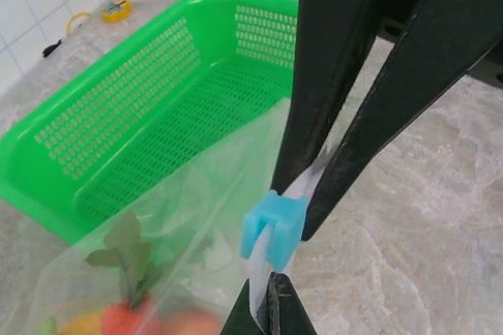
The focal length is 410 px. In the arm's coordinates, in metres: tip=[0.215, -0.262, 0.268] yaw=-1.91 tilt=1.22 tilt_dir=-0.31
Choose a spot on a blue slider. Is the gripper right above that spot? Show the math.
Blue slider: pixel (275, 224)
Going straight down, the gripper lands at: (268, 297)
Error right in the image ≈ 0.003 m
Error up in the image ≈ 0.014 m
Image right, in the arm's axes = (cos(yaw), sin(yaw)) = (cos(-1.91), sin(-1.91)) = (-0.333, -0.943)
Image up, in the arm's axes = (-sin(yaw), cos(yaw)) = (0.943, -0.333)
Move = error right × image right + error up × image up = 0.003 × (-0.333, -0.943) + 0.014 × (0.943, -0.333) = (0.012, -0.007) m
Target = tip + move = (0.215, -0.262) + (0.012, -0.007) = (0.227, -0.269) m
Distance to move = √(0.012² + (-0.007)²) = 0.014 m
Lined up (within 0.02 m)? 0.014 < 0.02, so yes
